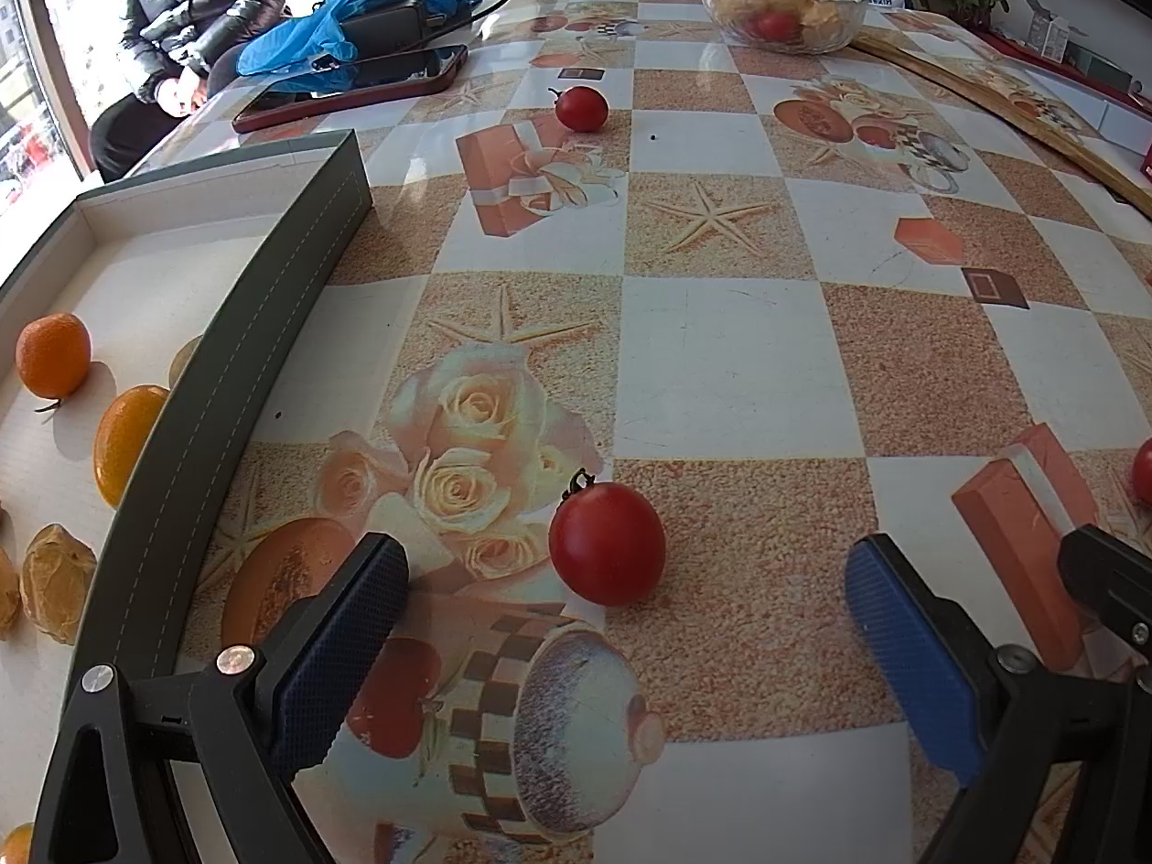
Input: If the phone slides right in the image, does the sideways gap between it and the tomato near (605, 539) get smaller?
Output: yes
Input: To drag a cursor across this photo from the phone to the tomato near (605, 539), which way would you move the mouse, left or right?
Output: right
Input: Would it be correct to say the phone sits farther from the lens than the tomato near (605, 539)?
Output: yes
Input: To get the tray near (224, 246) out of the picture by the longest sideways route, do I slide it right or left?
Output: right
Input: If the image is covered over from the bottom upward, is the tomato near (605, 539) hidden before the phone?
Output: yes
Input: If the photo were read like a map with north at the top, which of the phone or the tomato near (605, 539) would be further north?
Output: the phone
